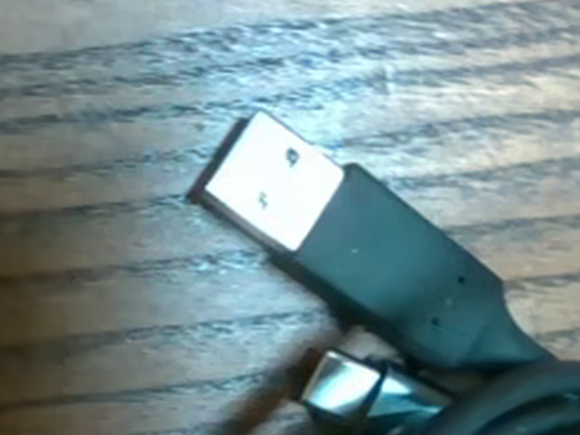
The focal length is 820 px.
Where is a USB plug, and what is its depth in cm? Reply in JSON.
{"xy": [358, 246], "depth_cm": 9.8}
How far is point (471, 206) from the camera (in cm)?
10.4
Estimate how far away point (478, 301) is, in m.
0.100
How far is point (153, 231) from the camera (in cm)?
9.7
